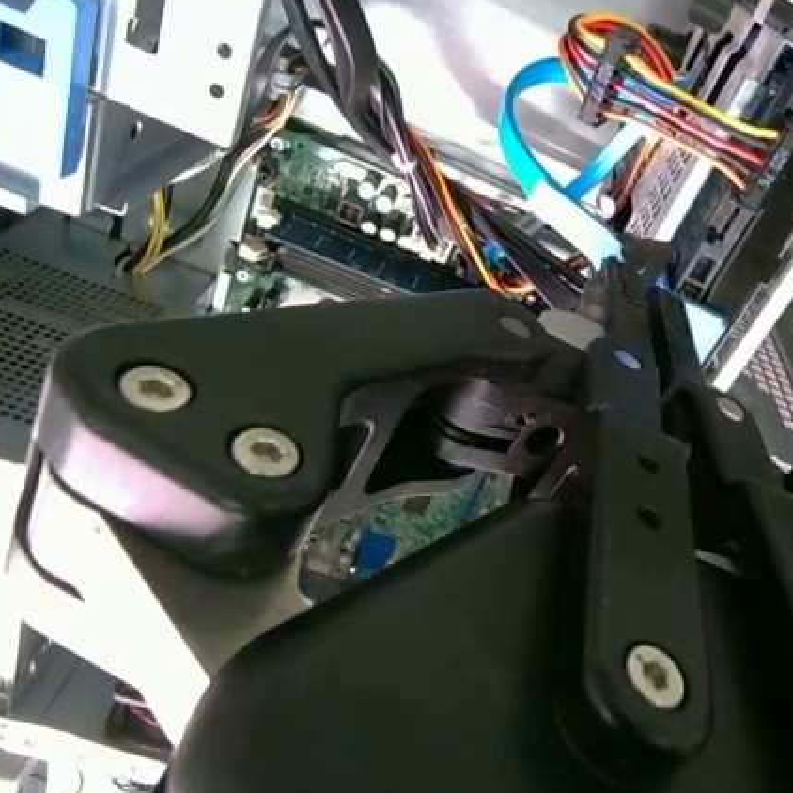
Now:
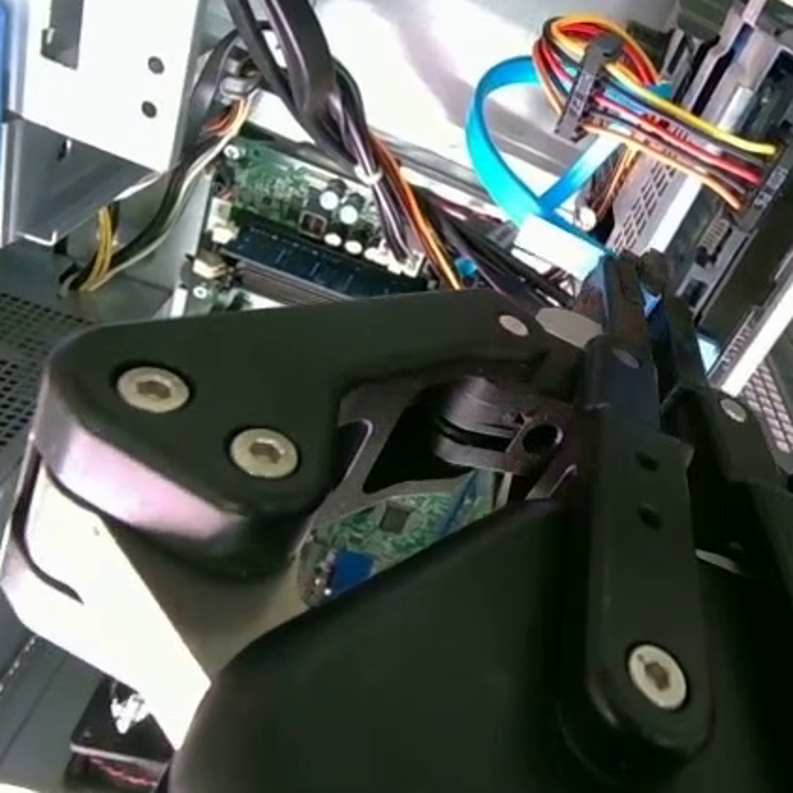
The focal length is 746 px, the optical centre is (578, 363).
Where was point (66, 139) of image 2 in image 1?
[138, 122]
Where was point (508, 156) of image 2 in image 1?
[537, 154]
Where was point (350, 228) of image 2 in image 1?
[385, 217]
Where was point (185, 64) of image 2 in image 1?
[249, 51]
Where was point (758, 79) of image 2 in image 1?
[764, 72]
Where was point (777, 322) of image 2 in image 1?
[780, 298]
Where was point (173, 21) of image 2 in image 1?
[241, 12]
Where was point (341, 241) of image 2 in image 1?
[376, 229]
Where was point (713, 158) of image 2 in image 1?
[722, 143]
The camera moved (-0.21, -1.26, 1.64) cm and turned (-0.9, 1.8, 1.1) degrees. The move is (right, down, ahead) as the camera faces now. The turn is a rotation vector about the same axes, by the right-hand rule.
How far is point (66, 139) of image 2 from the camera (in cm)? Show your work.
Match in image 1: (138, 122)
Lens distortion: small
Corrected for the turn = (138, 122) rotated by (0.9, -1.8, -1.1) degrees = (99, 113)
Parallax in x = 99 - 66 = 33 px
Pixels from centre = 99 - 578 = -479 px
Depth = (focal length × move right - pixels from centre × move ahead) / parallax = (746 × (-0.21) - (-479) × 1.64) / 33 = (-156.66 - (-785.56)) / 33 = 628.9 / 33 = 19.1 cm
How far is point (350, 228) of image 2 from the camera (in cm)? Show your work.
Match in image 1: (385, 217)
Lens distortion: small
Corrected for the turn = (385, 217) rotated by (0.9, -1.8, -1.1) degrees = (356, 207)
Parallax in y = 207 - 228 = -21 px
Pixels from centre = 207 - 363 = -156 px
Depth = (focal length × move down - pixels from centre × move ahead) / parallax = (746 × (-1.26) - (-156) × 1.64) / (-21) = (-939.96 - (-255.84)) / (-21) = -684.12 / (-21) = 32.6 cm
